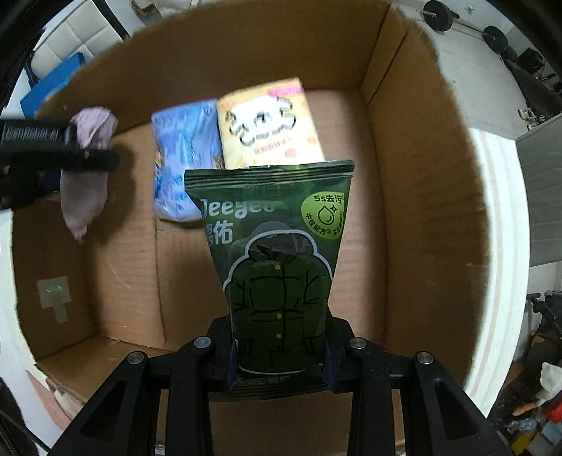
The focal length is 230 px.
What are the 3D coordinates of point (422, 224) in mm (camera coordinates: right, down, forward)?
(93, -4, 129)

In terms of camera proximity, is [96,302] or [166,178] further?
[96,302]

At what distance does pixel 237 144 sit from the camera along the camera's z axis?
133mm

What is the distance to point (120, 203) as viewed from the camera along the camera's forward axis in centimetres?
19.2

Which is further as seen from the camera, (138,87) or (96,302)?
(96,302)

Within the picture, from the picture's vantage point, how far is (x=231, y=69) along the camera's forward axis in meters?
0.140

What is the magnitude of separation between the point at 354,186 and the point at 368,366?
14.6 centimetres

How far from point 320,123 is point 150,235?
0.187 metres

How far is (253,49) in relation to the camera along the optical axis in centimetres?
12.2

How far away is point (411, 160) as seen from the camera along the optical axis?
13.4 cm

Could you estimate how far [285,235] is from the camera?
74 millimetres

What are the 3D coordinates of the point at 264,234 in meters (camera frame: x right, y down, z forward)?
(-0.005, 0.002, 0.073)

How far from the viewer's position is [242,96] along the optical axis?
13.3 cm

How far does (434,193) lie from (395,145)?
58mm

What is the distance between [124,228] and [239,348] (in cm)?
19.0

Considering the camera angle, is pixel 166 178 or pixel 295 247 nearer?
pixel 295 247

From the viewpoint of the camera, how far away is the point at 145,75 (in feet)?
0.397

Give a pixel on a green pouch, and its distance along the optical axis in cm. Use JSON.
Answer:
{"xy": [277, 249], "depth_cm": 7.4}

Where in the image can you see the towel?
(85, 197)
